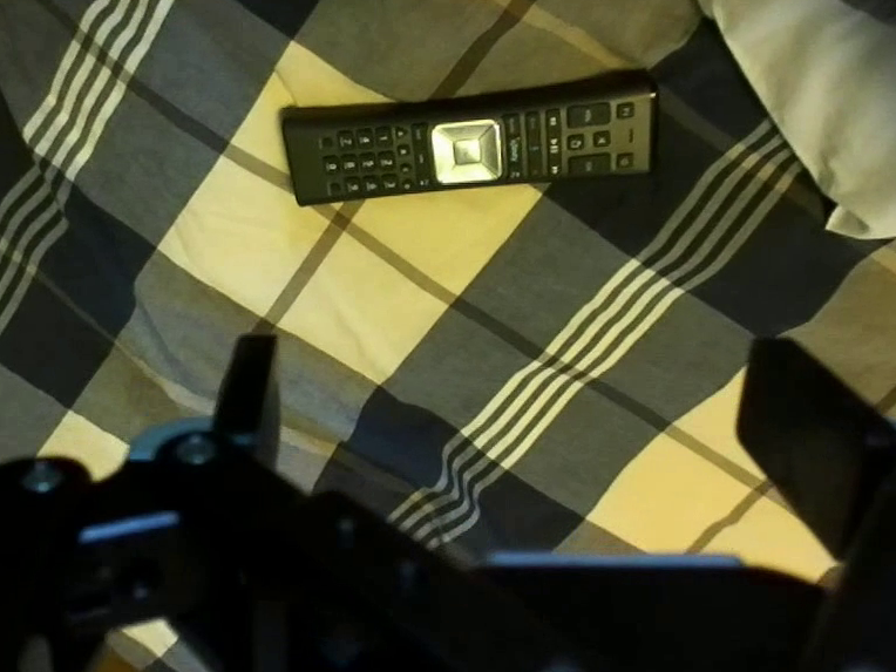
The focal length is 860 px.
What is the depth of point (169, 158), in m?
0.471
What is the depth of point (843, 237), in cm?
44.8
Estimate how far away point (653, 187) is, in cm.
44.8
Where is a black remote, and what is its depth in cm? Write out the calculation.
Location: (347, 160)
Edges: (286, 155), (657, 120)
Apparent span = √((657 - 286)² + (155 - 120)²) = 373 px
Physical span ≈ 18.8 cm
Depth = focal length · physical span / apparent span = 860 · 18.8 / 373 = 43.3 cm
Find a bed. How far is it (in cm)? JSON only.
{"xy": [244, 259], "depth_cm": 49.7}
